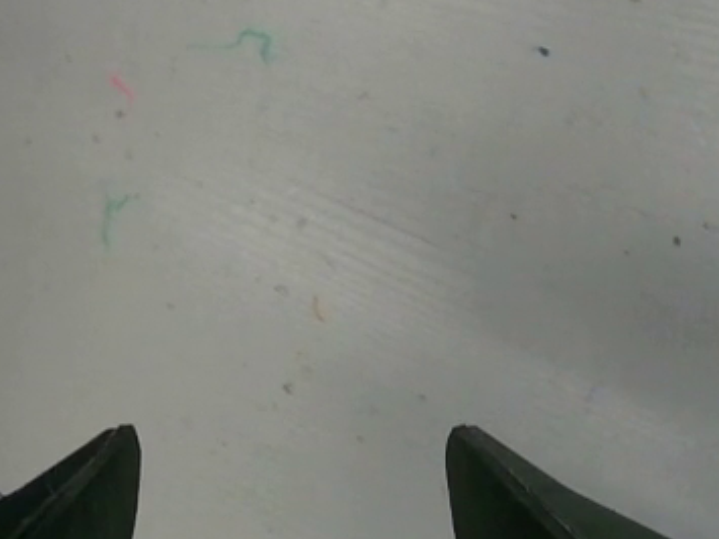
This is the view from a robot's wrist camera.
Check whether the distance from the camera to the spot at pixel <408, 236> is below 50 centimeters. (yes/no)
Yes

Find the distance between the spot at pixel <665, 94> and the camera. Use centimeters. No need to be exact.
23 centimeters

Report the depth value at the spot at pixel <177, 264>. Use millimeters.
299 millimeters

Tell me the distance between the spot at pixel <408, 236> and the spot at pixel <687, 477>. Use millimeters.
109 millimeters

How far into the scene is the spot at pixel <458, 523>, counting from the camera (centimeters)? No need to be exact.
14 centimeters

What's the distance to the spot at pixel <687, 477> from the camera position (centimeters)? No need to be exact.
23 centimeters

